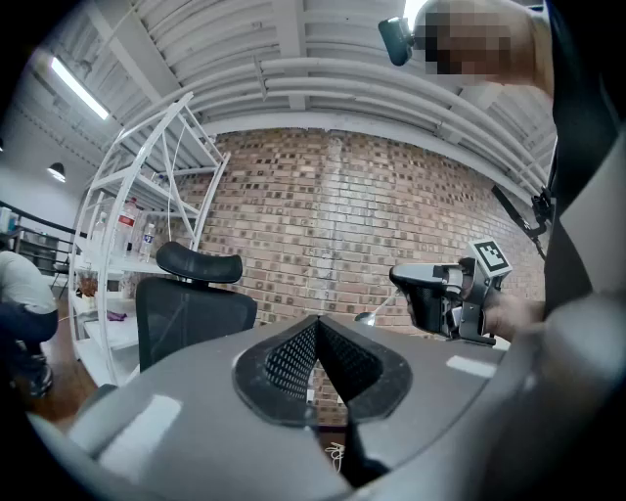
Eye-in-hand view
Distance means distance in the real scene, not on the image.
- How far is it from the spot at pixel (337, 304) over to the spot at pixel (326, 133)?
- 130.7 cm
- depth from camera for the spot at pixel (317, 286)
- 83.1 cm
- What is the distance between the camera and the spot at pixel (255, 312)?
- 58.9 cm
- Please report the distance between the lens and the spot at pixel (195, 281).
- 51.4 cm
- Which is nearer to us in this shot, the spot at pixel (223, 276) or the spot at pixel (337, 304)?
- the spot at pixel (223, 276)
